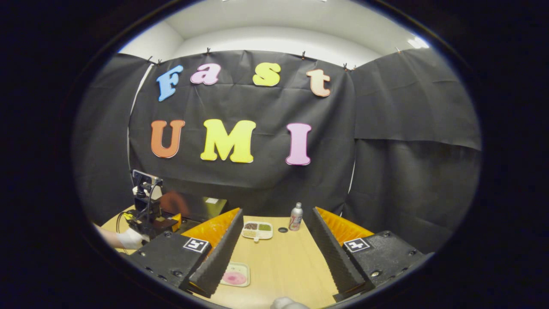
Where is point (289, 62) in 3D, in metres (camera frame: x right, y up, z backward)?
(0.131, 0.959, -0.951)

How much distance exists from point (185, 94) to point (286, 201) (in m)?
1.19

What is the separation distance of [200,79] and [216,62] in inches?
9.65

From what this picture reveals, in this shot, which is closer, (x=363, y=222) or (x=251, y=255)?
(x=251, y=255)

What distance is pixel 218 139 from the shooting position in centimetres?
84.0

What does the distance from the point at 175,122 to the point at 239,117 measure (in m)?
0.49

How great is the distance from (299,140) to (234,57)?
101.0cm

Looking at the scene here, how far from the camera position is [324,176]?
0.93 metres

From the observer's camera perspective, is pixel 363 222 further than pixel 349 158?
No

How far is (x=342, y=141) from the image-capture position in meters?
0.96

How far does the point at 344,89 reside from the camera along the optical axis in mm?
999

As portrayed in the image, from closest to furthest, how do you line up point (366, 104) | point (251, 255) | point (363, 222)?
1. point (251, 255)
2. point (363, 222)
3. point (366, 104)

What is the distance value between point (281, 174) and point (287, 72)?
0.93 metres

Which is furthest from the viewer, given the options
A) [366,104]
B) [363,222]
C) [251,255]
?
[366,104]

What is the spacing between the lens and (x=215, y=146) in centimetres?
84.6

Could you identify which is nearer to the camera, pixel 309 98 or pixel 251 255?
pixel 251 255

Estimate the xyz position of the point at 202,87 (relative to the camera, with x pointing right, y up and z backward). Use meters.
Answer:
(-0.554, 0.605, -0.818)

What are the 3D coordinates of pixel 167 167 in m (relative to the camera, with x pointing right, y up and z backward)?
(-0.758, -0.081, -0.749)

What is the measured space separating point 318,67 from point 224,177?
136.0 centimetres

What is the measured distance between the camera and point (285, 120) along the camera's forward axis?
0.91 meters

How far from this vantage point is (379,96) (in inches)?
27.83

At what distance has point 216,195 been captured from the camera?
0.83 metres

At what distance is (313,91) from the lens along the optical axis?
0.97 metres
